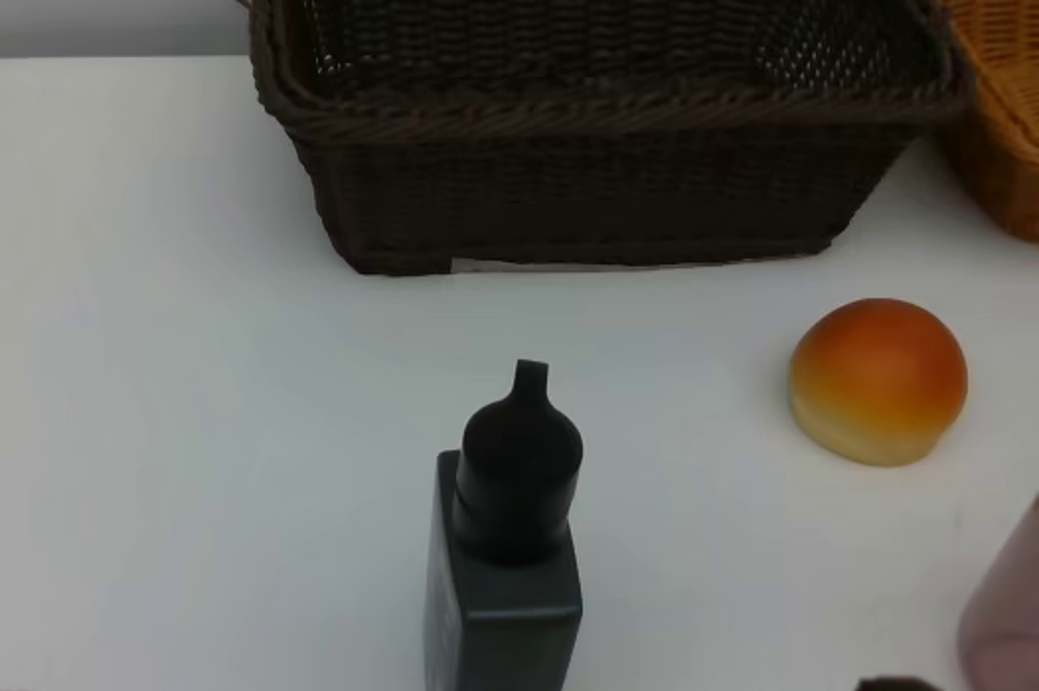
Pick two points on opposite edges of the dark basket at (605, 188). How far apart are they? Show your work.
Physical span ≈ 27.0 cm
Opposite edges: (267, 113), (959, 113)
Span in pixels = 959 - 267 = 692 px
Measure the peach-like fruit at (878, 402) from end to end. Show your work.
Physical span ≈ 6.6 cm
Opposite edges: (878, 299), (878, 464)
Span in pixels = 464 - 299 = 165 px
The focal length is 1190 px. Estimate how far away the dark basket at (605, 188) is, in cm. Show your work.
Distance = focal length * physical span / span in pixels = 1190 * 27.0 / 692 = 46.4 cm
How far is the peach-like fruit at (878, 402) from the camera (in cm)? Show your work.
Distance = focal length * physical span / span in pixels = 1190 * 6.6 / 165 = 47.6 cm
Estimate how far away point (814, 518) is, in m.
0.46
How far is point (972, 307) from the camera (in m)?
0.54
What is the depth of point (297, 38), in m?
0.54
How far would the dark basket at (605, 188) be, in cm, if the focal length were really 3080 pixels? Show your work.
Distance = focal length * physical span / span in pixels = 3080 * 27.0 / 692 = 120.2 cm
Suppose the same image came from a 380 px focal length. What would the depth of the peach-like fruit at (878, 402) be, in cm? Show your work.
Distance = focal length * physical span / span in pixels = 380 * 6.6 / 165 = 15.2 cm
